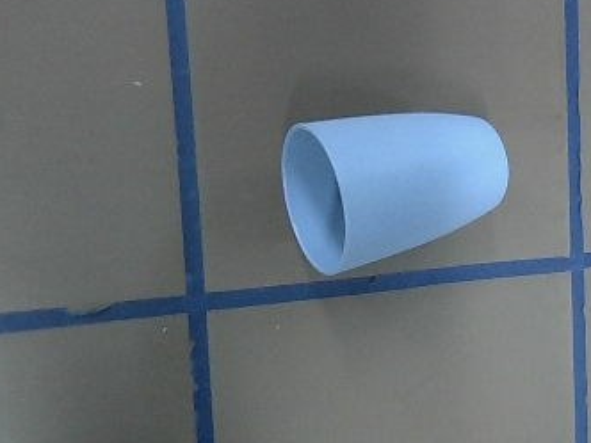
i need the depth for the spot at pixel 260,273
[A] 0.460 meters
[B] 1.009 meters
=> A
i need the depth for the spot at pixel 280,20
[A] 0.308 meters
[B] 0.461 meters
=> B
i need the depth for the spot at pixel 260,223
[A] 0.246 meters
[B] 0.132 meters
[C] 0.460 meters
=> C
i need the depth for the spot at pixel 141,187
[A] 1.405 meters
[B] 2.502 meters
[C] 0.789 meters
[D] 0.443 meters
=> D
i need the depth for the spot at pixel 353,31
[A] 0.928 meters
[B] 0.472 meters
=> B
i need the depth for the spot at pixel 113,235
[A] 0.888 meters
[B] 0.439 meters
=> B
